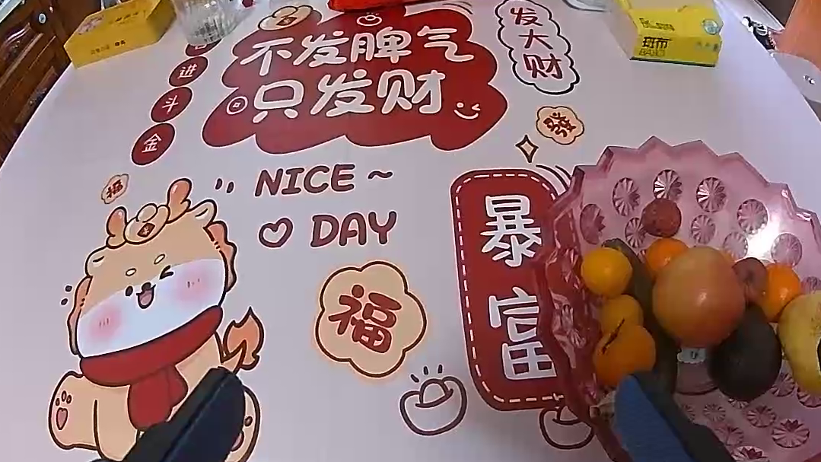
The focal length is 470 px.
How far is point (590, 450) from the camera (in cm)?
27.5
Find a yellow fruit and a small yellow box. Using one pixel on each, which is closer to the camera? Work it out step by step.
Yellow fruit: at (606, 269), depth: about 28.5 cm
Small yellow box: at (137, 22), depth: about 54.3 cm
Compare the depths: 28.5 < 54.3
Answer: yellow fruit
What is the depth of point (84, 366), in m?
0.31
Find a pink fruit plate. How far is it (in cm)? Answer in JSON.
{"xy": [733, 208], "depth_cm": 32.7}
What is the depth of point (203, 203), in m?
0.40
